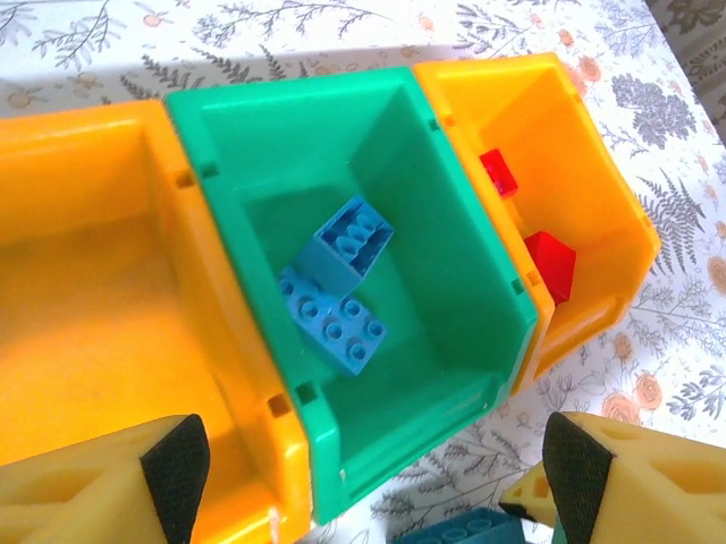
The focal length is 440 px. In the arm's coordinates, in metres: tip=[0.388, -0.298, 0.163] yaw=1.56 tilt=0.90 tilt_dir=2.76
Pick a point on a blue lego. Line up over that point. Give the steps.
Blue lego: pixel (482, 526)
Where the gripper would land: (295, 437)
Gap right in the picture: about 0.112 m
Gap up in the picture: about -0.043 m
Picture right, in the arm's axes = (cos(yaw), sin(yaw)) = (cos(1.56), sin(1.56)) = (0.011, 1.000)
Picture up, in the arm's axes = (-sin(yaw), cos(yaw)) = (-1.000, 0.011)
Move = gap right * picture right + gap up * picture up = 0.112 * (0.011, 1.000) + (-0.043) * (-1.000, 0.011) = (0.044, 0.112) m
New position = tip + move = (0.388, -0.298) + (0.044, 0.112) = (0.432, -0.186) m
Length of the move = sqrt(0.044^2 + 0.112^2) = 0.120 m
Lined up before the move (within 0.02 m)? 0.120 >= 0.02, so no
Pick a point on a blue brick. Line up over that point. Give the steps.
Blue brick: pixel (342, 325)
Where the gripper would land: (295, 437)
Gap right in the picture: about 0.035 m
Gap up in the picture: about 0.054 m
Picture right, in the arm's axes = (cos(yaw), sin(yaw)) = (cos(1.56), sin(1.56)) = (0.011, 1.000)
Picture up, in the arm's axes = (-sin(yaw), cos(yaw)) = (-1.000, 0.011)
Move = gap right * picture right + gap up * picture up = 0.035 * (0.011, 1.000) + 0.054 * (-1.000, 0.011) = (-0.054, 0.036) m
New position = tip + move = (0.388, -0.298) + (-0.054, 0.036) = (0.334, -0.262) m
Length of the move = sqrt((-0.054)^2 + 0.036^2) = 0.065 m
Lined up before the move (within 0.02 m)? 0.065 >= 0.02, so no
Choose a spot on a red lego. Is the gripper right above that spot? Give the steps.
Red lego: pixel (553, 257)
Where the gripper would land: (295, 437)
Gap right in the picture: about 0.176 m
Gap up in the picture: about 0.109 m
Picture right, in the arm's axes = (cos(yaw), sin(yaw)) = (cos(1.56), sin(1.56)) = (0.011, 1.000)
Picture up, in the arm's axes = (-sin(yaw), cos(yaw)) = (-1.000, 0.011)
Move = gap right * picture right + gap up * picture up = 0.176 * (0.011, 1.000) + 0.109 * (-1.000, 0.011) = (-0.107, 0.177) m
New position = tip + move = (0.388, -0.298) + (-0.107, 0.177) = (0.281, -0.121) m
Length of the move = sqrt((-0.107)^2 + 0.177^2) = 0.207 m
Lined up (within 0.02 m)? 0.207 >= 0.02, so no
